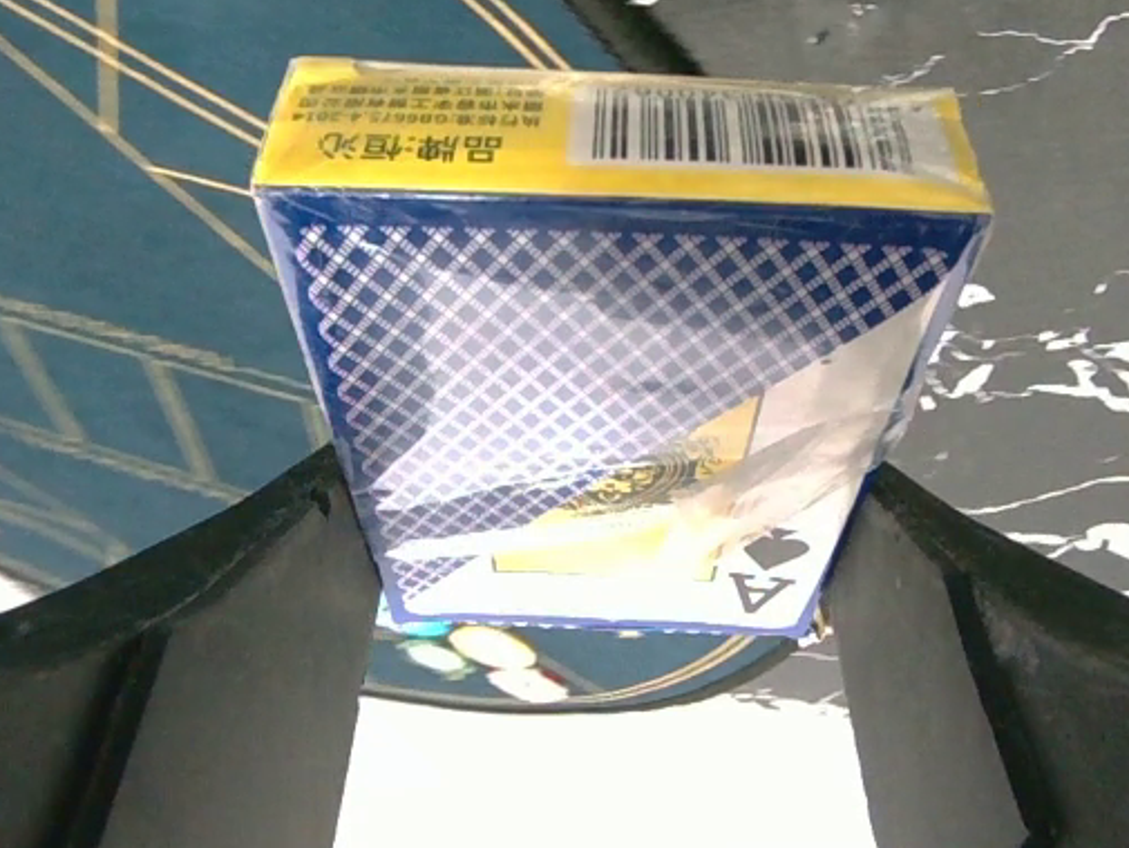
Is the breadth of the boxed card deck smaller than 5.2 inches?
yes

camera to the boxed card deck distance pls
3.9 inches

